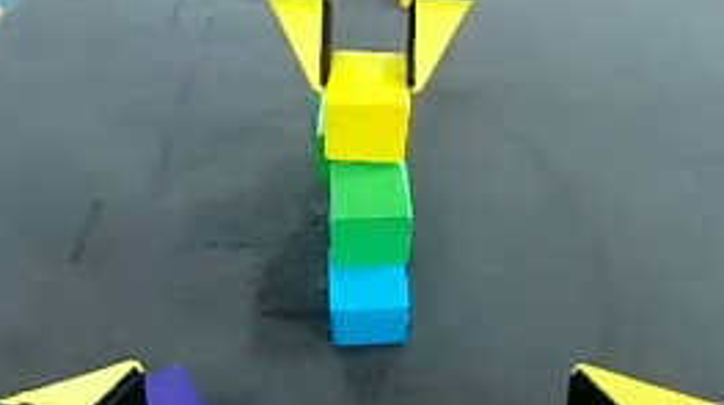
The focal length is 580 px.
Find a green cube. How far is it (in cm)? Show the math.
Position in the image: (367, 191)
Edge pixels: (370, 163), (370, 265)
Apparent span = 265 - 163 = 102 px
Physical span ≈ 3.9 cm
Depth = focal length · physical span / apparent span = 580 · 3.9 / 102 = 22.2 cm
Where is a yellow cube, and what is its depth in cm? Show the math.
Position in the image: (367, 106)
Edge pixels: (366, 53), (366, 161)
Apparent span = 161 - 53 = 108 px
Physical span ≈ 4.1 cm
Depth = focal length · physical span / apparent span = 580 · 4.1 / 108 = 22.0 cm
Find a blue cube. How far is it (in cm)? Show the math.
Position in the image: (367, 298)
Edge pixels: (331, 305), (408, 305)
Apparent span = 408 - 331 = 77 px
Physical span ≈ 2.9 cm
Depth = focal length · physical span / apparent span = 580 · 2.9 / 77 = 21.8 cm
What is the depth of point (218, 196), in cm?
29.6
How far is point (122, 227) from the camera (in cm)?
28.2
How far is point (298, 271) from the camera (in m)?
0.264
